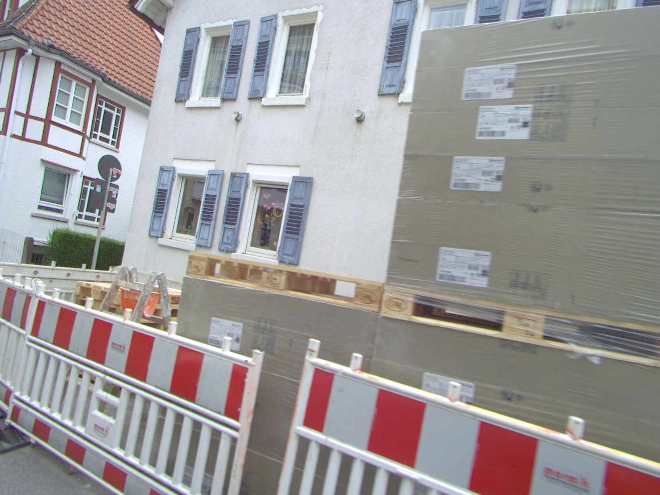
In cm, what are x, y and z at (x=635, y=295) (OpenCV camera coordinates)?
(116, 18, 159)

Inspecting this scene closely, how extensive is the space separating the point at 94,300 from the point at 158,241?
4728mm

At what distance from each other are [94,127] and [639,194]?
56.5ft

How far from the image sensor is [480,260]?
1920 millimetres

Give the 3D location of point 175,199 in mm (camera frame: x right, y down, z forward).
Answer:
(-3396, -1000, 8799)

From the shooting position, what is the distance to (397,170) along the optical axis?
21.6ft

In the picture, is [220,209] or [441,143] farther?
[220,209]

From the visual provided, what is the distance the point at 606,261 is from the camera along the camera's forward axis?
5.38 feet

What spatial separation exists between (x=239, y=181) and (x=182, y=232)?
2150 millimetres

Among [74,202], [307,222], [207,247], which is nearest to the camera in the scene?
[307,222]

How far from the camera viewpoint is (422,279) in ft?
6.18

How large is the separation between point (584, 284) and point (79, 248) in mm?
13710

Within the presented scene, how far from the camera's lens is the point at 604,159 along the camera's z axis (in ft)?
5.48

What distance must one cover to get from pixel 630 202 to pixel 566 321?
0.50m

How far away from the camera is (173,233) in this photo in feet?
28.9

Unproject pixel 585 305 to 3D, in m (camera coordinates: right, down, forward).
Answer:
(1.00, 0.22, 1.64)

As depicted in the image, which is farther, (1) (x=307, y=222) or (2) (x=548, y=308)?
(1) (x=307, y=222)

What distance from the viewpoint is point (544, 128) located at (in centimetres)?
175

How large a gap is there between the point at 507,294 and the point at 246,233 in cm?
659

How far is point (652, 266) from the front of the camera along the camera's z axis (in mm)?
1586

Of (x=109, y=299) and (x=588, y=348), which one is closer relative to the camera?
(x=588, y=348)

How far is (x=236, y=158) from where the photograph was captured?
8099mm

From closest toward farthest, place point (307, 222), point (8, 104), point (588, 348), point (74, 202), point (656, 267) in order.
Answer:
point (656, 267), point (588, 348), point (307, 222), point (8, 104), point (74, 202)
